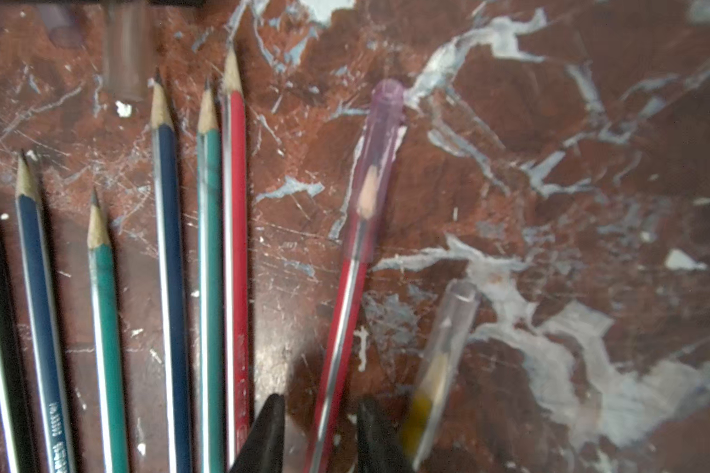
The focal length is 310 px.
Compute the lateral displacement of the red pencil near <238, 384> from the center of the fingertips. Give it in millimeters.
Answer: 27 millimeters left
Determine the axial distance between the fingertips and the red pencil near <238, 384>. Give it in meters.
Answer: ~0.007 meters
